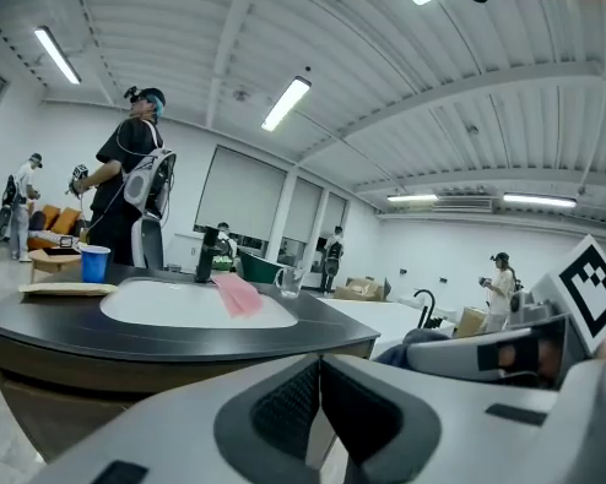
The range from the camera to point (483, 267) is 9.3 ft.
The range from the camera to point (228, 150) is 11.4 ft.
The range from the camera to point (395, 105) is 6.1 ft.
